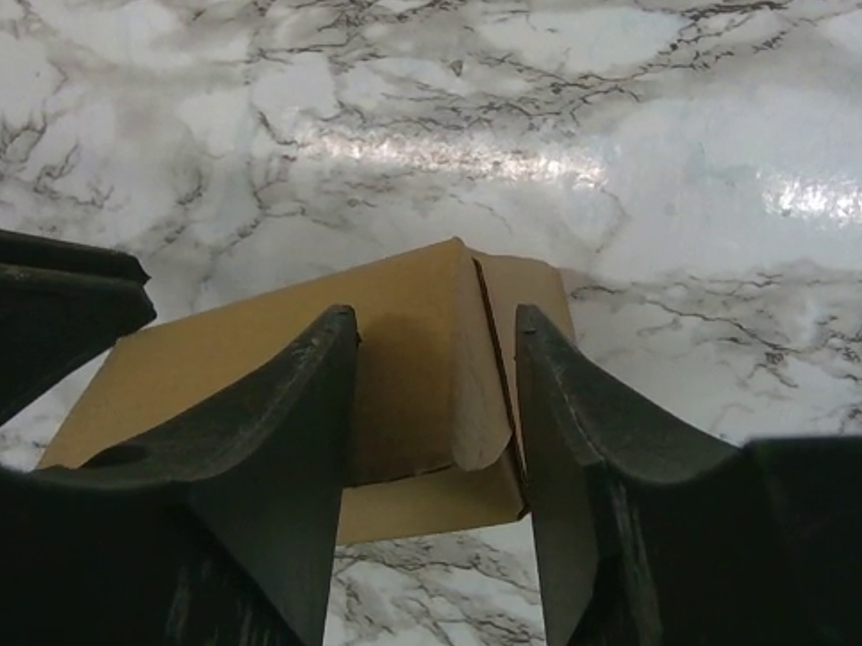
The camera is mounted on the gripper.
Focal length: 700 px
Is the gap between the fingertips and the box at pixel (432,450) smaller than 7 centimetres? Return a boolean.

true

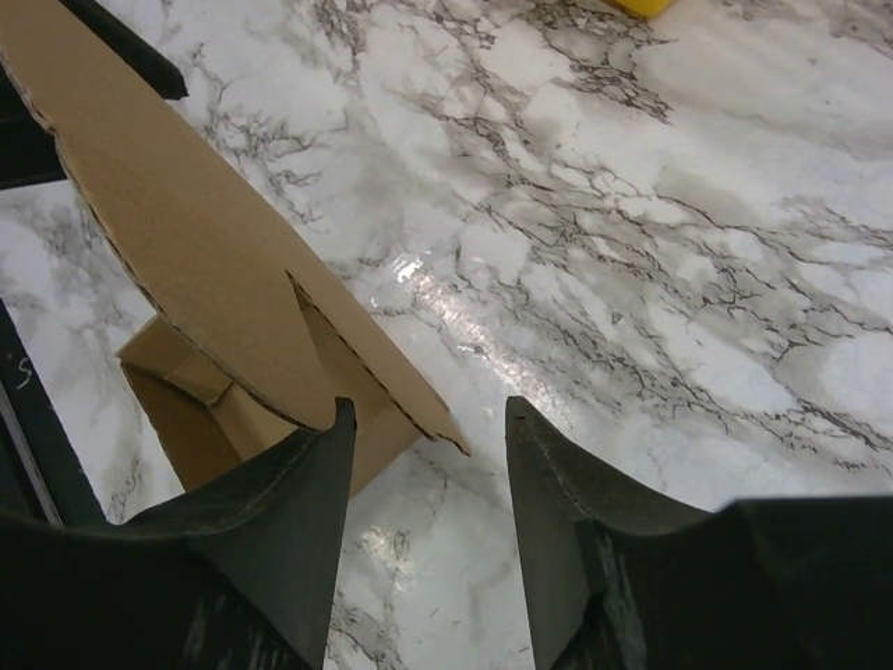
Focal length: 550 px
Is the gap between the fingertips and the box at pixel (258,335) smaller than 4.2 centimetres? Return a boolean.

false

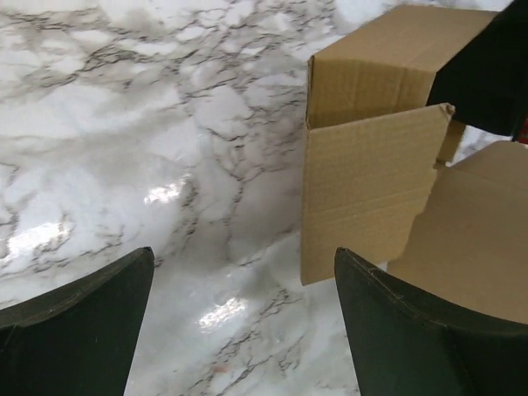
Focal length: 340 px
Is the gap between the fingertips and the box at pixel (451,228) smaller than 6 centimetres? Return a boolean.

false

